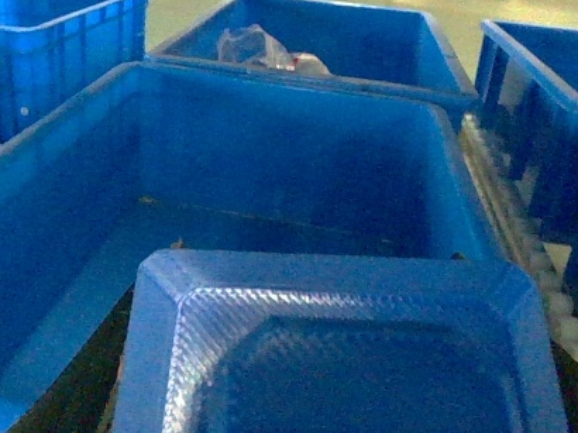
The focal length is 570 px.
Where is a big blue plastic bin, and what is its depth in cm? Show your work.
Location: (346, 388)
Opposite edges: (124, 361), (551, 361)
Apparent size = 551 - 124 = 427 px
Real size: about 4.9 cm
Depth = focal length * real size / apparent size = 570 * 4.9 / 427 = 6.5 cm
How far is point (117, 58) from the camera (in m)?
0.95
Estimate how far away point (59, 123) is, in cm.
44.3
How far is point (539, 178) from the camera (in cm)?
63.2
